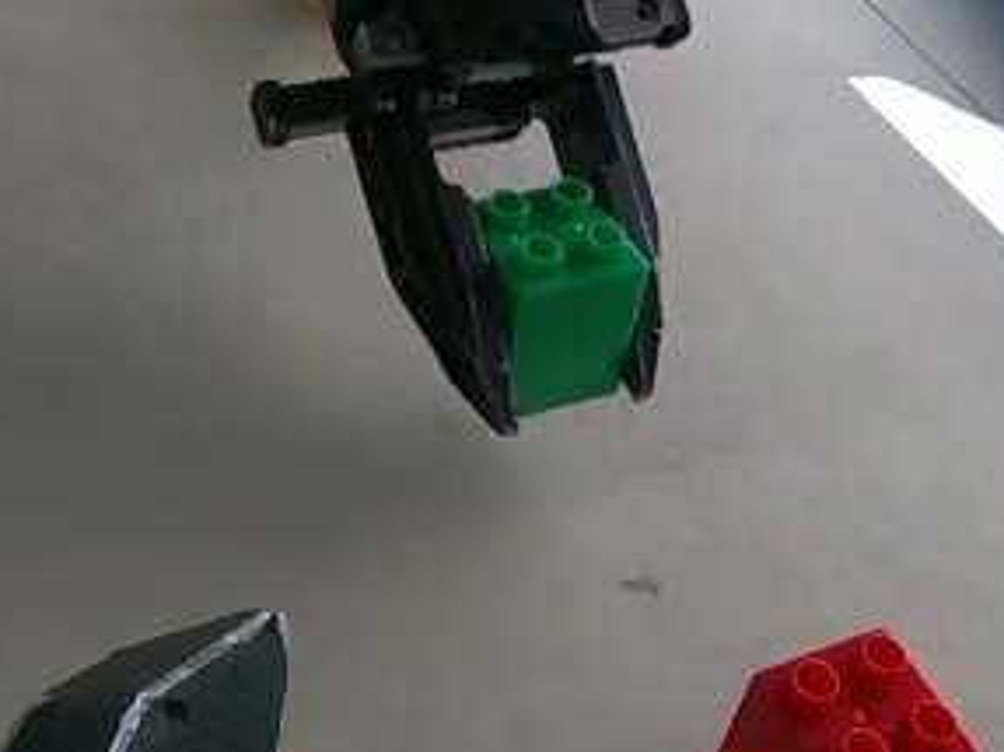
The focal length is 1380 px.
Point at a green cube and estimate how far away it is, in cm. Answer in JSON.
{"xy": [568, 260], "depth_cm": 28.3}
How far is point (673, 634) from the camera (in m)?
0.295
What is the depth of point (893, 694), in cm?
24.1
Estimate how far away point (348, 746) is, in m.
0.263
